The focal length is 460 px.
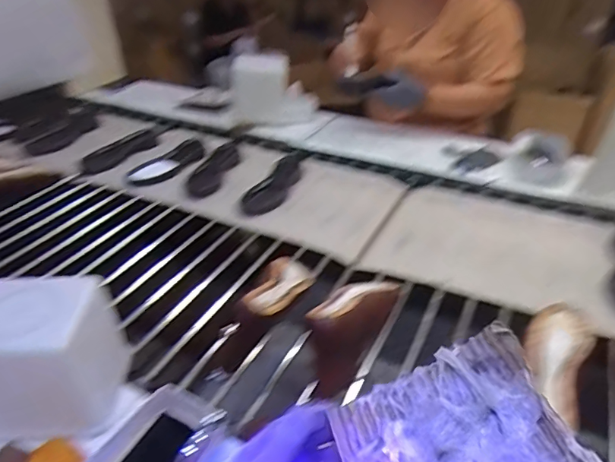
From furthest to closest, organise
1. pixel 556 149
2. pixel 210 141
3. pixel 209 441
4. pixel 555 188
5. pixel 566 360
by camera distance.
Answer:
1. pixel 210 141
2. pixel 556 149
3. pixel 555 188
4. pixel 566 360
5. pixel 209 441

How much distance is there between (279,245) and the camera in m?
0.999

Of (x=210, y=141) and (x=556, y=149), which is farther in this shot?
(x=210, y=141)

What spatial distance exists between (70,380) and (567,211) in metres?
1.058

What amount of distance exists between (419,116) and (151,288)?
3.086 ft

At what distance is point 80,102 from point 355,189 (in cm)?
129.2

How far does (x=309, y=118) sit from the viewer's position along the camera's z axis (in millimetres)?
1474

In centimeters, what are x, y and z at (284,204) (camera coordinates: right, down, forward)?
(-5.6, -6.4, 112.7)

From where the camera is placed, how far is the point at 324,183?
1207mm

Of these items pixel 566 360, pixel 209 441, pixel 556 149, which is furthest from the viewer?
pixel 556 149

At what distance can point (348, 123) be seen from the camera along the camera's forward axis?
142.9 cm

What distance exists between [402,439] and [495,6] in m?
1.280

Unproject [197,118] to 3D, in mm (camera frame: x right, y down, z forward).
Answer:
(-371, -376, 1557)

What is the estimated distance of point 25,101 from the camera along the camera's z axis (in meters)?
1.563

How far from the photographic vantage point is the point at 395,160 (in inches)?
51.49

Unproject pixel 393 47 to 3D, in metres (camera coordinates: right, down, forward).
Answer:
(0.276, -0.587, 1.485)

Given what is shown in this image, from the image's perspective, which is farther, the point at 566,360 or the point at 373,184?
the point at 373,184

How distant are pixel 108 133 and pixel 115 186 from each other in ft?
1.393

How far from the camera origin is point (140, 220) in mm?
1106

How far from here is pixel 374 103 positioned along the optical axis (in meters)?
1.398

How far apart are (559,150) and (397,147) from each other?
43.0 cm

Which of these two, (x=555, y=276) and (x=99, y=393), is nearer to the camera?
(x=99, y=393)

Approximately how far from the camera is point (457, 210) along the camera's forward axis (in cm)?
110.9
